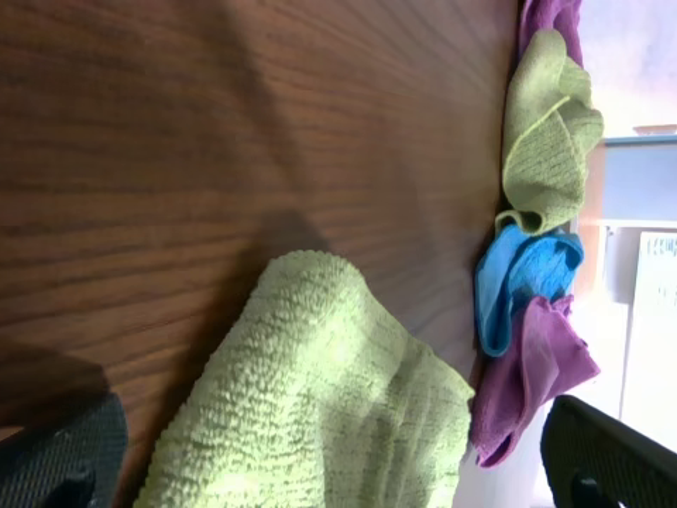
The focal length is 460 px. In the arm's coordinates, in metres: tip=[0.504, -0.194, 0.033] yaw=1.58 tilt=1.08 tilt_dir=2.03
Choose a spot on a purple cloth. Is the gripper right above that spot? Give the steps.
Purple cloth: pixel (546, 364)
Where the gripper would land: (204, 385)
Error right in the image ≈ 0.391 m
Error up in the image ≈ -0.088 m (as if seen from straight overhead; perspective puts the point's pixel above the landing spot)
Image right, in the arm's axes = (cos(yaw), sin(yaw)) = (cos(1.58), sin(1.58)) = (-0.009, 1.000)
Image up, in the arm's axes = (-sin(yaw), cos(yaw)) = (-1.000, -0.009)
Move = error right × image right + error up × image up = 0.391 × (-0.009, 1.000) + (-0.088) × (-1.000, -0.009) = (0.084, 0.392) m
Target = tip + move = (0.504, -0.194) + (0.084, 0.392) = (0.588, 0.198) m
Distance to move = √(0.084² + 0.392²) = 0.401 m
Lined up (within 0.02 m)? 0.401 ≥ 0.02, so no
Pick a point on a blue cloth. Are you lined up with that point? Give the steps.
Blue cloth: pixel (528, 263)
Where the gripper would land: (204, 385)
Error right in the image ≈ 0.378 m
Error up in the image ≈ 0.009 m
Image right, in the arm's axes = (cos(yaw), sin(yaw)) = (cos(1.58), sin(1.58)) = (-0.009, 1.000)
Image up, in the arm's axes = (-sin(yaw), cos(yaw)) = (-1.000, -0.009)
Move = error right × image right + error up × image up = 0.378 × (-0.009, 1.000) + 0.009 × (-1.000, -0.009) = (-0.012, 0.378) m
Target = tip + move = (0.504, -0.194) + (-0.012, 0.378) = (0.492, 0.184) m
Distance to move = √((-0.012)² + 0.378²) = 0.378 m
Lined up (within 0.02 m)? 0.378 ≥ 0.02, so no
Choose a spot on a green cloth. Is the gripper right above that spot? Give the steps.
Green cloth: pixel (553, 120)
Where the gripper would land: (204, 385)
Error right in the image ≈ 0.362 m
Error up in the image ≈ 0.134 m
Image right, in the arm's axes = (cos(yaw), sin(yaw)) = (cos(1.58), sin(1.58)) = (-0.009, 1.000)
Image up, in the arm's axes = (-sin(yaw), cos(yaw)) = (-1.000, -0.009)
Move = error right × image right + error up × image up = 0.362 × (-0.009, 1.000) + 0.134 × (-1.000, -0.009) = (-0.137, 0.361) m
Target = tip + move = (0.504, -0.194) + (-0.137, 0.361) = (0.367, 0.167) m
Distance to move = √((-0.137)² + 0.361²) = 0.386 m
Lined up (within 0.02 m)? 0.386 ≥ 0.02, so no
